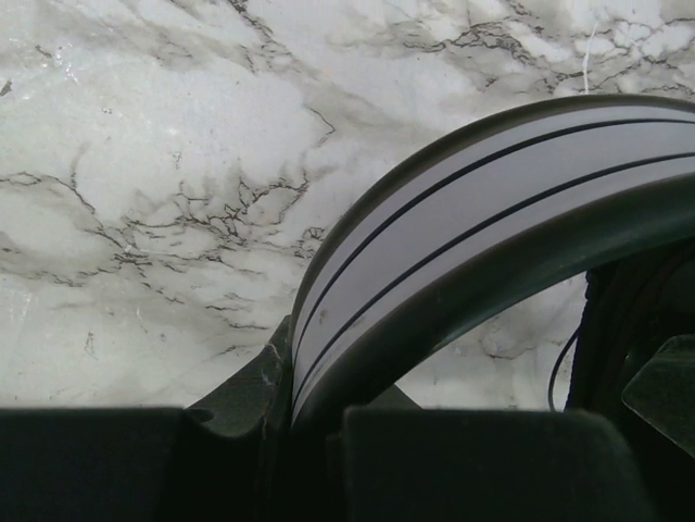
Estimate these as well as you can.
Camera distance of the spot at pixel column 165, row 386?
21.1 cm

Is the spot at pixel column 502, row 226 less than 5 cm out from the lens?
no

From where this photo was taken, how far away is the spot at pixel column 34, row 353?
19.3 cm

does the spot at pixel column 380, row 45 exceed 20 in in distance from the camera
no

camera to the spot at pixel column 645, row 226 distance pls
6.5 cm

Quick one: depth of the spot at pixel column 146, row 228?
19.7 cm

